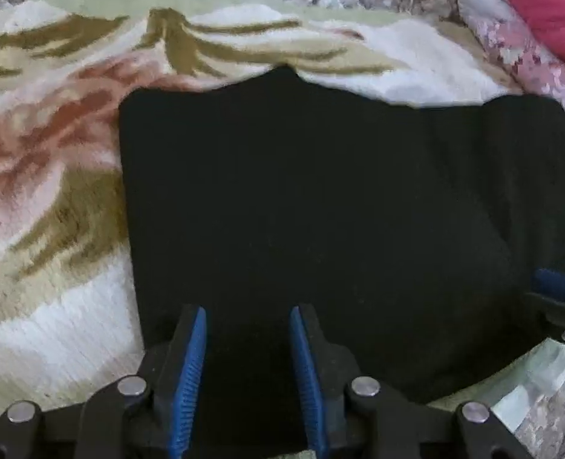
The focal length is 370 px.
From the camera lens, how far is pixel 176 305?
0.130 meters

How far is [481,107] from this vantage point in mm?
280

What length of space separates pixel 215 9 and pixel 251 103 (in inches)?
8.50

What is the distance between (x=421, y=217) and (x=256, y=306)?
103 mm

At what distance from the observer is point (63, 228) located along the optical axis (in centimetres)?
14.8

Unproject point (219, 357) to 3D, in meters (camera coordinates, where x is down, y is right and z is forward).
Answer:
(0.044, -0.021, 0.120)

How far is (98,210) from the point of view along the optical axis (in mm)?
157

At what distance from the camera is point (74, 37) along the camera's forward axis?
0.902 feet

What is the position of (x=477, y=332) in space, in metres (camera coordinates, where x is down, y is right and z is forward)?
(0.048, 0.092, 0.152)

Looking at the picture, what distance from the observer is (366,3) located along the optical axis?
49.0cm

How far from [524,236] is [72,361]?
24.7cm

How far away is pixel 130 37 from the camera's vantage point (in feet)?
0.934

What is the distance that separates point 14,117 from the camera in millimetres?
202

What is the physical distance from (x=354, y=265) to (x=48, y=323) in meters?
0.127

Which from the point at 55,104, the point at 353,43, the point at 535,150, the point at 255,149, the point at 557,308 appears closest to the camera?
the point at 557,308

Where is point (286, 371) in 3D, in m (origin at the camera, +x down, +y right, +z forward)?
(0.049, 0.002, 0.123)

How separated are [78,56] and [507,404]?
394 millimetres

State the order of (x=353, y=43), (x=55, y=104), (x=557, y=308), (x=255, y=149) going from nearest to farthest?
(x=557, y=308), (x=255, y=149), (x=55, y=104), (x=353, y=43)

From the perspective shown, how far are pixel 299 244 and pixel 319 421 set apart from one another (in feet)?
0.304

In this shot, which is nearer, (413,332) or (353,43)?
(413,332)

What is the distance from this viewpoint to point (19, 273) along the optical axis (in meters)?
0.129

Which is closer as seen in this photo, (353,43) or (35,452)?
(35,452)

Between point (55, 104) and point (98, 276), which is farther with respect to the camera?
point (55, 104)
